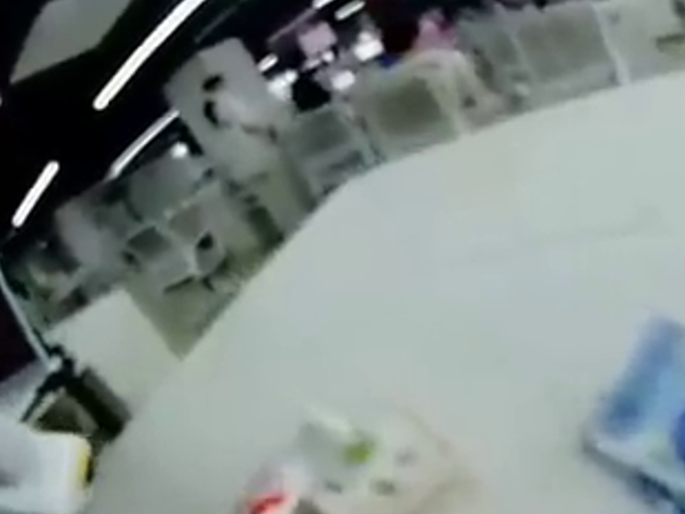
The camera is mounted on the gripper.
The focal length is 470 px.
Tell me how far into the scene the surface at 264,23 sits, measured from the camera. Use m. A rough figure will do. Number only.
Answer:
4.64
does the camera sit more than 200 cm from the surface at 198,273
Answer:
yes
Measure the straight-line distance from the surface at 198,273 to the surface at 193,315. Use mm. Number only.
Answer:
429
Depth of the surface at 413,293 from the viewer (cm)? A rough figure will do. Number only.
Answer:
54
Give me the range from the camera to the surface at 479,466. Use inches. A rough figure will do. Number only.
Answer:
11
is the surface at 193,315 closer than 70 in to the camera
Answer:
no
